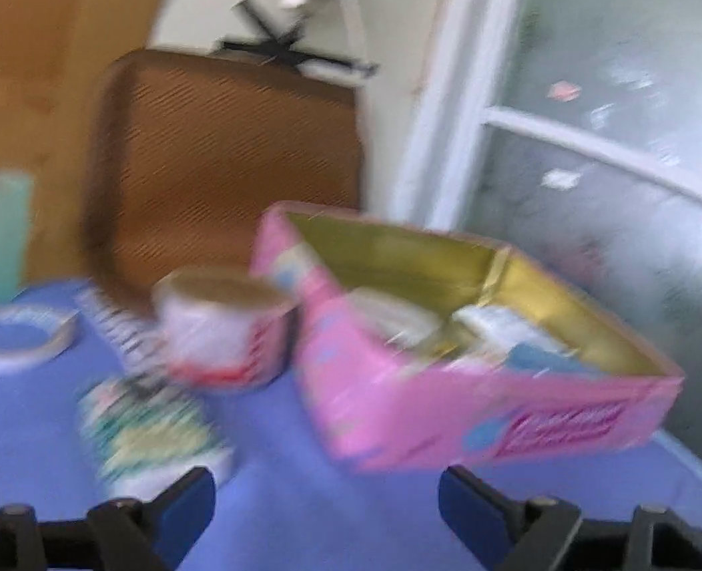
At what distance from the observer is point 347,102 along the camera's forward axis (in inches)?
22.98

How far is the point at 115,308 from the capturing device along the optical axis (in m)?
0.358

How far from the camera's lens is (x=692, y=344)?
17.51 inches

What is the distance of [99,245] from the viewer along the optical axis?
44.4 centimetres

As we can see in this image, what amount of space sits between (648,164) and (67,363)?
575 millimetres

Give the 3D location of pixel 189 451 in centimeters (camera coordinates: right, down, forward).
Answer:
(-7.1, 7.1, 20.0)

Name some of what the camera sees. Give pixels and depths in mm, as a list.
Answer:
- green-patterned pack [149, 429]: 204 mm

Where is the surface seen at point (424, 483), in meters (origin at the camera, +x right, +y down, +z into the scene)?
(0.039, 0.103, 0.244)

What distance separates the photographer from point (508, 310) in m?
0.499

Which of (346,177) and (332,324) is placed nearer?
(332,324)

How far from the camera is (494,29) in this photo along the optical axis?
1.988 ft

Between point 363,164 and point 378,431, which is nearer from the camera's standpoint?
point 378,431

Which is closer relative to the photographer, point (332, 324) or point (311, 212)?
point (332, 324)

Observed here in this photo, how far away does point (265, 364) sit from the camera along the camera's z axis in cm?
29.3

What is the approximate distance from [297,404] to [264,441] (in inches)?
1.69

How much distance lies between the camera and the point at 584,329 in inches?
17.65

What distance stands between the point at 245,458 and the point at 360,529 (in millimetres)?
65

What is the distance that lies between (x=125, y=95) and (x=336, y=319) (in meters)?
0.327
